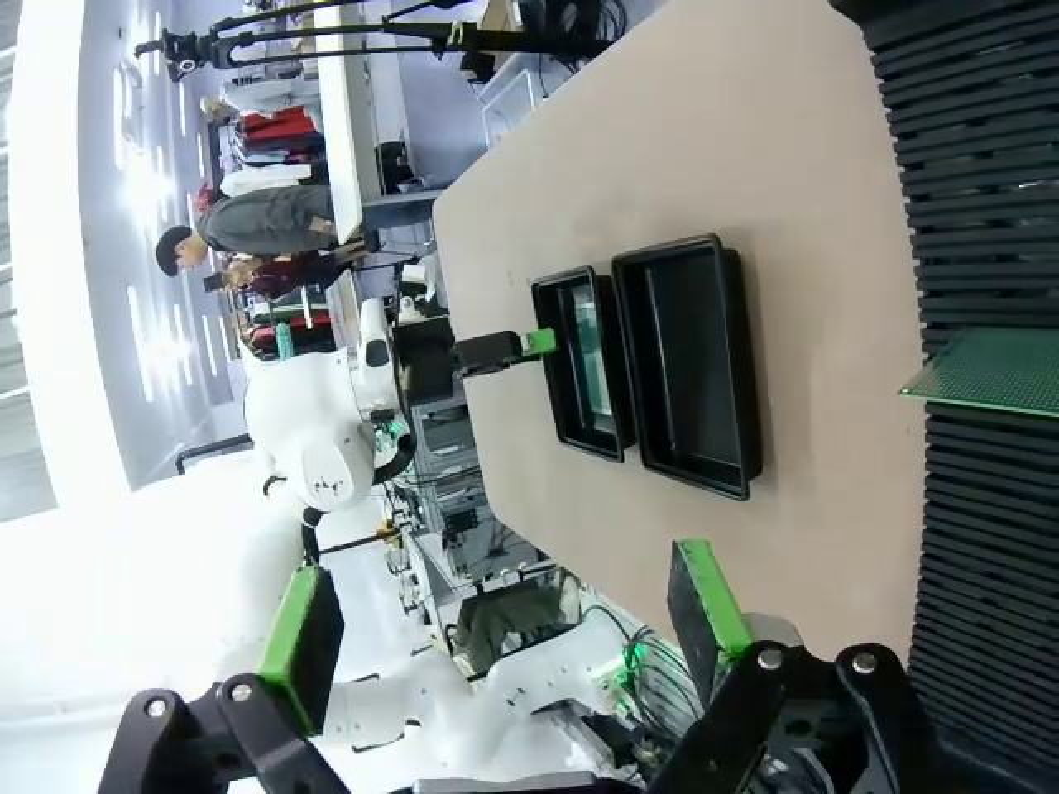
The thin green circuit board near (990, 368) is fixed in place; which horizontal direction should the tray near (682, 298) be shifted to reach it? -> Right.
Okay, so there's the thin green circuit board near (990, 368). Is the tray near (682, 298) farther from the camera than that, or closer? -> Farther.
